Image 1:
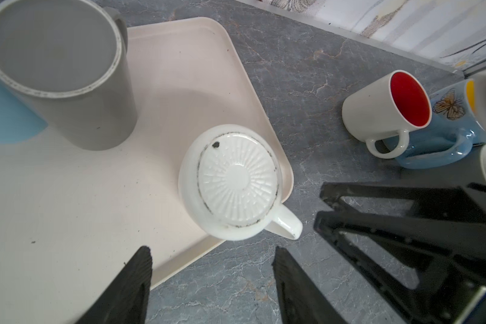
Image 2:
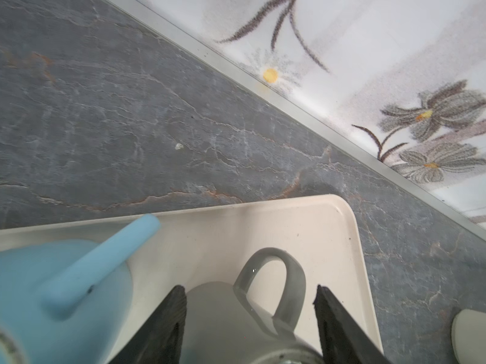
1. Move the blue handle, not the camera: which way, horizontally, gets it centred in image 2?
Right
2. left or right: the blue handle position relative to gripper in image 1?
Right
